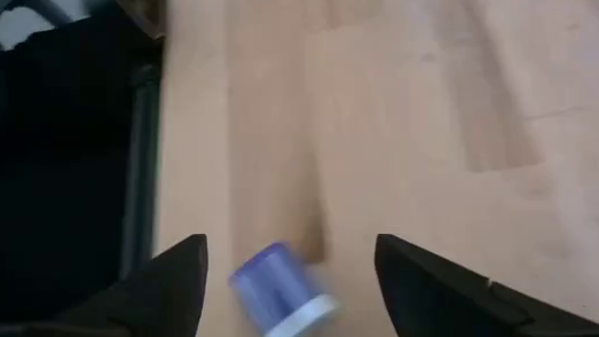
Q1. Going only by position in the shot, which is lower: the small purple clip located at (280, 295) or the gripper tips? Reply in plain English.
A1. The small purple clip located at (280, 295) is lower in the shot.

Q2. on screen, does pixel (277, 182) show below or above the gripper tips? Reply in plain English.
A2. Pixel (277, 182) appears above the gripper tips in the picture.

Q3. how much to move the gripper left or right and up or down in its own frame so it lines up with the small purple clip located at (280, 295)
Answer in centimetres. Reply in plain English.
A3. To center the small purple clip located at (280, 295) on the tool axis, the gripper moves 0.1 centimetres to the left and 3.8 centimetres down.

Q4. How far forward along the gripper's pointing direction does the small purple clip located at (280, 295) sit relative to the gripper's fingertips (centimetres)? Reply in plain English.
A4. Along the tool axis, the small purple clip located at (280, 295) sits beyond the tool tip by 2.9 centimetres.

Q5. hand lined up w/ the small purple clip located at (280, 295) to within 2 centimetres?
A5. no

